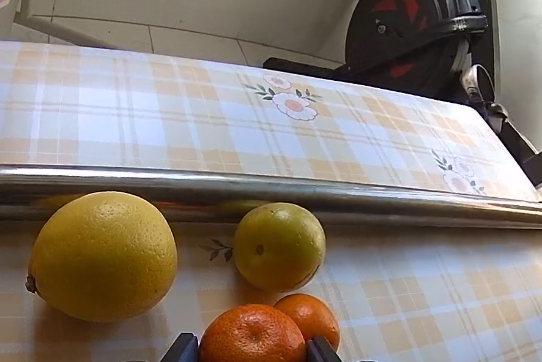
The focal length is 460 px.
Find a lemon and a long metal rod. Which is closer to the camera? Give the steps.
Lemon: pixel (103, 257), depth ≈ 16.5 cm
Long metal rod: pixel (188, 202), depth ≈ 23.2 cm
Depths: 16.5 < 23.2
Closer to the camera: lemon
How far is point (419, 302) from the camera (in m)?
0.28
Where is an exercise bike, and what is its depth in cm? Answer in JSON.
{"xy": [423, 33], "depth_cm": 101.4}
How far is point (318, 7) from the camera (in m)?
1.35
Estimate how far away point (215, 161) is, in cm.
29.1
